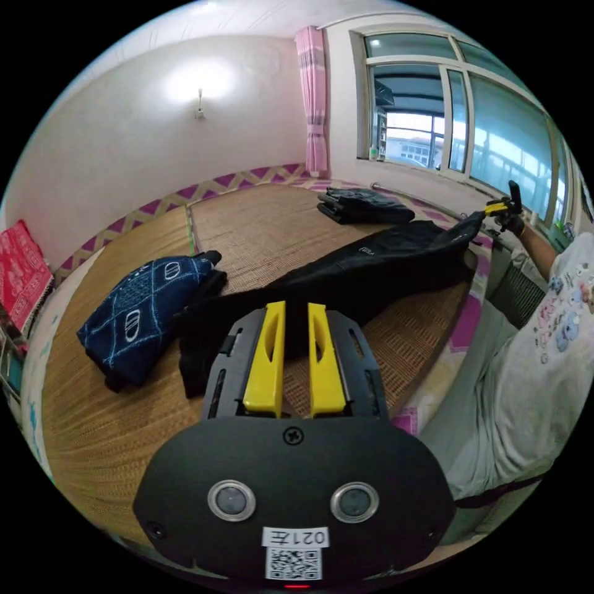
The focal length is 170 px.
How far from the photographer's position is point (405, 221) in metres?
0.637

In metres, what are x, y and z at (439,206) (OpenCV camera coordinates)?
(1.056, -0.723, 0.960)

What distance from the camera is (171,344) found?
0.272 metres

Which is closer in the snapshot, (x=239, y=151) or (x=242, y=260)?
(x=242, y=260)

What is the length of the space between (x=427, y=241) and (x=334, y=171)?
5.478 feet

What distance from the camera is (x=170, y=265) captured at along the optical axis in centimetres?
35.6

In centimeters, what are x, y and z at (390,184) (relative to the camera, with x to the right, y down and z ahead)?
(80.3, -103.8, 122.9)

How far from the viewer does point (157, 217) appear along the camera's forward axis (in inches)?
47.76

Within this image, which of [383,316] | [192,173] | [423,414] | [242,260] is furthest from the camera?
[192,173]

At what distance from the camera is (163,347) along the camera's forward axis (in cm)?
25.3

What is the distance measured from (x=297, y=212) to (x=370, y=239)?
15.98 inches

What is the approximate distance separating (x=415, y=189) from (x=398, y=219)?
2.979 ft

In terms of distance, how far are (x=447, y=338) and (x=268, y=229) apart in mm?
656

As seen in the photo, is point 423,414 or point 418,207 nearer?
point 423,414

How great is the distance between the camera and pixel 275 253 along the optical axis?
1.632ft

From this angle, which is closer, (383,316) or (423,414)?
(423,414)

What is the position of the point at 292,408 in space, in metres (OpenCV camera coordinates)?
(-0.012, 0.148, 0.214)

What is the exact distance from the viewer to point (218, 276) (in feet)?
1.273

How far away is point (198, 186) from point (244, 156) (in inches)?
23.17

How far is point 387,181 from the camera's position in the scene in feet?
4.070

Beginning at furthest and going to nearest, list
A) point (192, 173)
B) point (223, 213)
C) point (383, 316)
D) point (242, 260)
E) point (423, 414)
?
1. point (192, 173)
2. point (223, 213)
3. point (242, 260)
4. point (383, 316)
5. point (423, 414)

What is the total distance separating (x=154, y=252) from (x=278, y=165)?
176.4 cm

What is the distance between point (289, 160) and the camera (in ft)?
5.524
